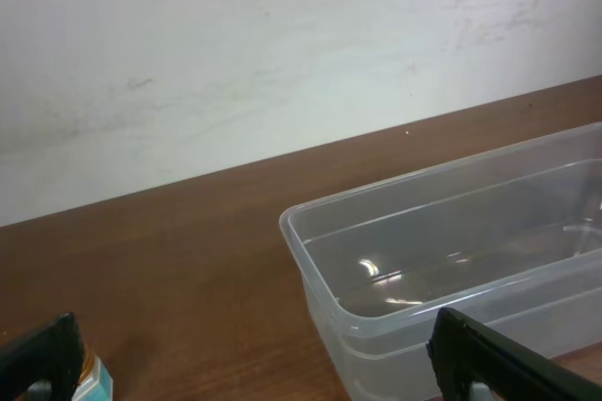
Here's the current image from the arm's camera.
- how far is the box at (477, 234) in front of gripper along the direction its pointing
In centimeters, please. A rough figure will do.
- 22 centimeters
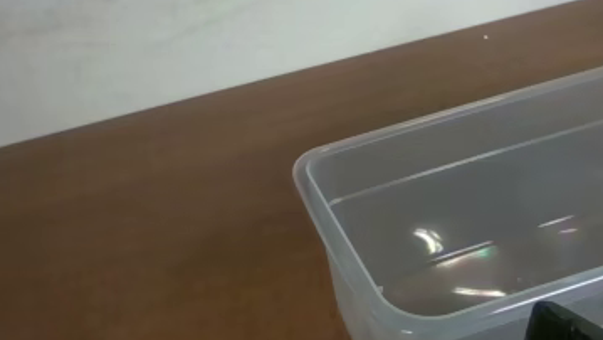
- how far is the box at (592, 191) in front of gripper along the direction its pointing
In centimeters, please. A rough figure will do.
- 22 centimeters
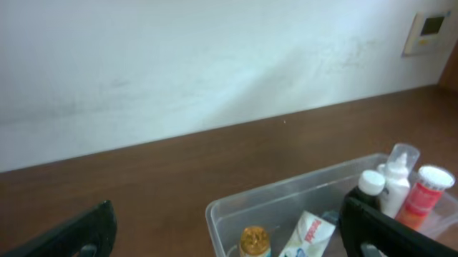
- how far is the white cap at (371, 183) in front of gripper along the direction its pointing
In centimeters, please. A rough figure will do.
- 19 centimeters
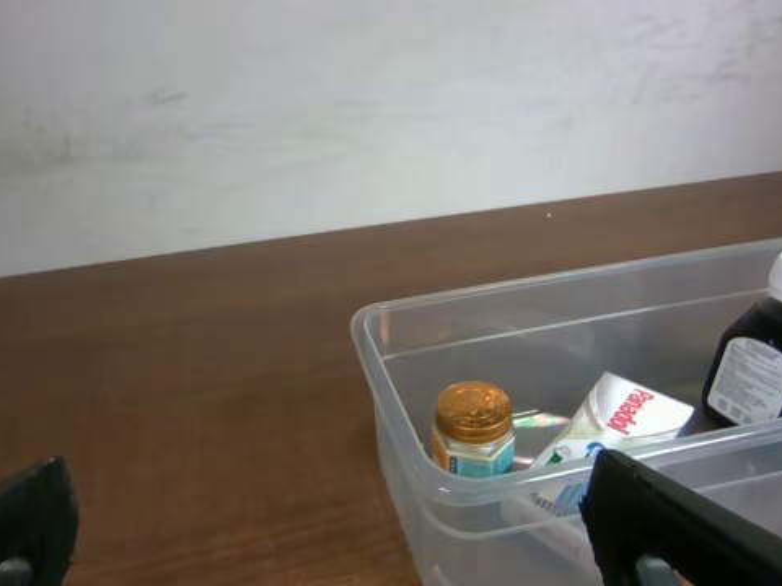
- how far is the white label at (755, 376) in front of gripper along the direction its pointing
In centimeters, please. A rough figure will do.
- 18 centimeters
